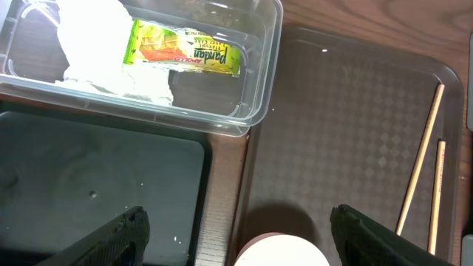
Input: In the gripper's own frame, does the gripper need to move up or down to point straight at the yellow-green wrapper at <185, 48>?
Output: up
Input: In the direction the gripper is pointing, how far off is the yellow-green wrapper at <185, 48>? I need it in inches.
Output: 9.6 inches
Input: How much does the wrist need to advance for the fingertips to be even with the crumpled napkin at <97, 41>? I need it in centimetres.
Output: 21.9 centimetres
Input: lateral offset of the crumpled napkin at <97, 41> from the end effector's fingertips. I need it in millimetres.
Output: 161 millimetres to the left
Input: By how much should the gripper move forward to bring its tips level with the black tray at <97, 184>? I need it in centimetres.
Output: 16.3 centimetres
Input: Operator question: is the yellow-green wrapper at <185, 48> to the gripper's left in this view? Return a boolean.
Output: true
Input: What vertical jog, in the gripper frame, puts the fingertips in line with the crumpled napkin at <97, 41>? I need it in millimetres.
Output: 48 millimetres up
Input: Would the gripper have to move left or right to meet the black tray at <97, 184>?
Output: left
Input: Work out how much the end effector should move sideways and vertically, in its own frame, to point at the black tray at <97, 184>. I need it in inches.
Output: 6.8 inches to the left; 4.4 inches down
